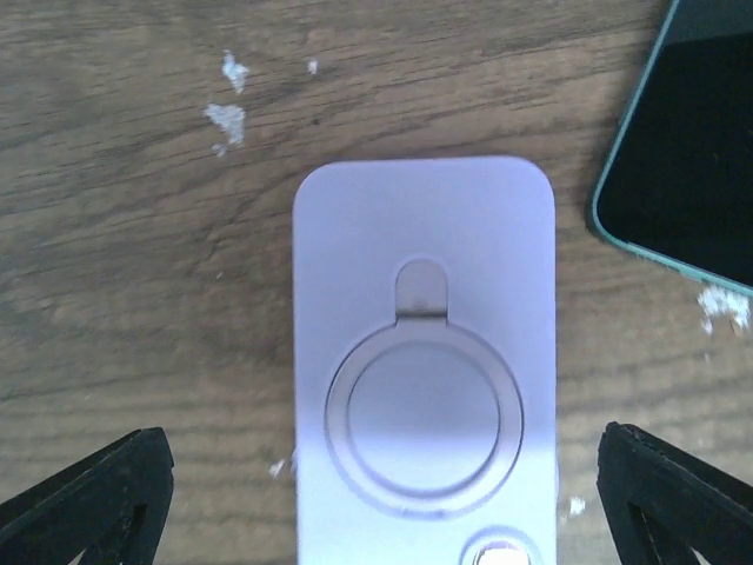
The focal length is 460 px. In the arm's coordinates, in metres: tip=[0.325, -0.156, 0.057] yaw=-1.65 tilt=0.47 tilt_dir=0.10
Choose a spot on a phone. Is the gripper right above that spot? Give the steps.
Phone: at (671, 200)
Where the gripper would land: (395, 410)
Error right in the picture ≈ 0.080 m
Error up in the picture ≈ 0.059 m
Picture right, in the arm's axes = (cos(yaw), sin(yaw)) = (cos(-1.65), sin(-1.65)) = (-0.079, -0.997)
Picture up, in the arm's axes = (-sin(yaw), cos(yaw)) = (0.997, -0.079)
Move = error right × picture right + error up × picture up = 0.080 × (-0.079, -0.997) + 0.059 × (0.997, -0.079) = (0.053, -0.084) m
Target = tip + move = (0.325, -0.156) + (0.053, -0.084) = (0.378, -0.240) m
Distance to move = √(0.053² + (-0.084)²) = 0.099 m
Lined up (within 0.02 m)? 0.099 ≥ 0.02, so no
